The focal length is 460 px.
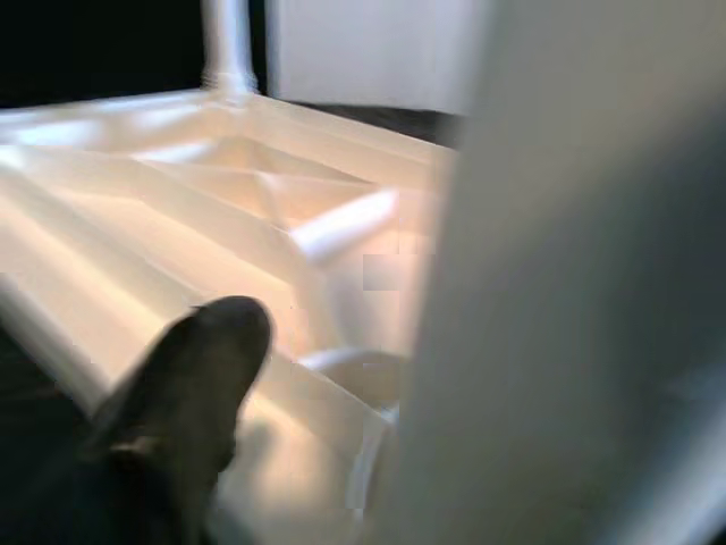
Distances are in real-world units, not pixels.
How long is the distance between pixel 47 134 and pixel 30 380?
0.803 ft

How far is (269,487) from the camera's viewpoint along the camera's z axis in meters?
0.122

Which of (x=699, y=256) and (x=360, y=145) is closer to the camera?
(x=699, y=256)

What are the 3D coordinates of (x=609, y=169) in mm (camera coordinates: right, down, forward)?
(33, -13, 62)

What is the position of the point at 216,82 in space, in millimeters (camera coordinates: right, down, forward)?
(-158, -198, 491)

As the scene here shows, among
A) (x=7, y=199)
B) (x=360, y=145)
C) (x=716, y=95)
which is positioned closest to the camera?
(x=716, y=95)

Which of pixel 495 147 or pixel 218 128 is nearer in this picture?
pixel 495 147

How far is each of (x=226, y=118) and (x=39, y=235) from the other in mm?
249

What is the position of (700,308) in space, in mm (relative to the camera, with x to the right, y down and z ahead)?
(46, 6, 63)

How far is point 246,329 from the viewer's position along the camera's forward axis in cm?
8.8

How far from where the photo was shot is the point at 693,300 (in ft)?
0.205

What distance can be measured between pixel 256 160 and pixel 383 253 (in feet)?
0.452

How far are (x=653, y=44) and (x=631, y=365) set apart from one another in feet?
0.130

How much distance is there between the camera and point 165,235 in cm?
25.3

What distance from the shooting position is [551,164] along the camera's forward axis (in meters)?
0.061

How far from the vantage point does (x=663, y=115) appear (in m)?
0.059

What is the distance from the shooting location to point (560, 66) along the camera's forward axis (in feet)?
0.186

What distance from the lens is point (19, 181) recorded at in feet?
0.932

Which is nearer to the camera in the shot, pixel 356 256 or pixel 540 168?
pixel 540 168

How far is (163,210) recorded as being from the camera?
27.4cm

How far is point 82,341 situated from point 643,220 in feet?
0.596

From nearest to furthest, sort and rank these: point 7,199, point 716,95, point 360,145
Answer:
point 716,95 → point 7,199 → point 360,145
